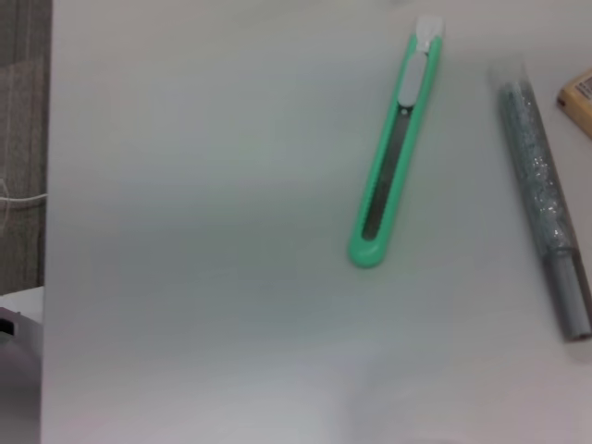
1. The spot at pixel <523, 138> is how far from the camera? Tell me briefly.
Depth: 23.8 centimeters.
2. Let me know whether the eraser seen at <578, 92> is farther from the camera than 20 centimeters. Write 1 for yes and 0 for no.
1
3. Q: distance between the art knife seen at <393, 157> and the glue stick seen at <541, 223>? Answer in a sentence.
It's about 6.6 centimeters.
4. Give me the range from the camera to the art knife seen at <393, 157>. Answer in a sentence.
I'd say 24.7 centimeters.
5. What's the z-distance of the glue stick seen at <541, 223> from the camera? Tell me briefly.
Approximately 22.1 centimeters.
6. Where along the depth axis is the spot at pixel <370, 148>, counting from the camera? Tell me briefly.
Around 26.0 centimeters.
